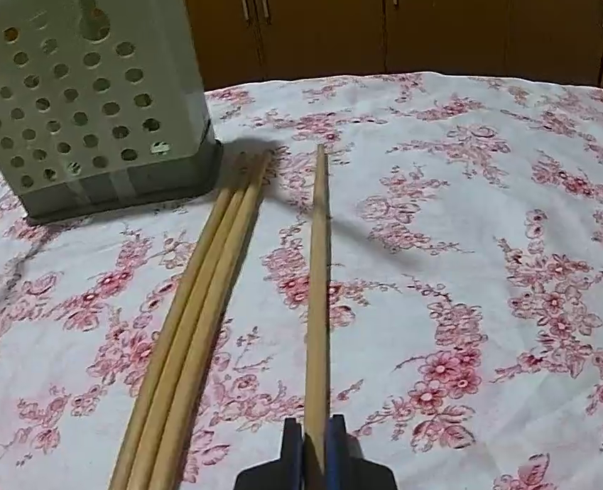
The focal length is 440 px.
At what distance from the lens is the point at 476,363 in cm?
13.6

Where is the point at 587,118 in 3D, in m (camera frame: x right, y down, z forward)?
(0.220, -0.110, 0.280)

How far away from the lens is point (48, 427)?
13.6 cm

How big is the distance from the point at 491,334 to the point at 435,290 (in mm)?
29

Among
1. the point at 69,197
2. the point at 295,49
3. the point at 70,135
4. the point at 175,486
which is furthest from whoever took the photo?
the point at 295,49

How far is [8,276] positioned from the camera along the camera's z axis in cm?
20.8

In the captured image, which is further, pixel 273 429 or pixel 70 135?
pixel 70 135

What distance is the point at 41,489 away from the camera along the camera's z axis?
0.382ft

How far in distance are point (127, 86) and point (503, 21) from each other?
1386mm

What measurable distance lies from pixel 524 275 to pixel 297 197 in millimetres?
114

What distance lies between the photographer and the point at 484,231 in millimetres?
187

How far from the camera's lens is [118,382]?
0.485 feet

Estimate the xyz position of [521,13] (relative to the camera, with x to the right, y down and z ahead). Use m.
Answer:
(0.685, -0.786, 1.140)

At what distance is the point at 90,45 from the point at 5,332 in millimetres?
141

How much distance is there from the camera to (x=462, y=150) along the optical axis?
244mm

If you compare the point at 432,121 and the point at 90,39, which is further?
the point at 432,121

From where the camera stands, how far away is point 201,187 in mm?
235

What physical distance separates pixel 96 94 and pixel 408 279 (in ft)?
0.56

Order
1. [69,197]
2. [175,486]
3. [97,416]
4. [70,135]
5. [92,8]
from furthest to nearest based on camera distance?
[69,197]
[70,135]
[92,8]
[97,416]
[175,486]

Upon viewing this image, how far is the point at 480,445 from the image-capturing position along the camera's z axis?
0.11 metres

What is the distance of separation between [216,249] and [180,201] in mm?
60

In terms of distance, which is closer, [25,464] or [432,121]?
[25,464]

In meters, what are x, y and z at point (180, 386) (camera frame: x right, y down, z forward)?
(-0.042, 0.047, 0.140)
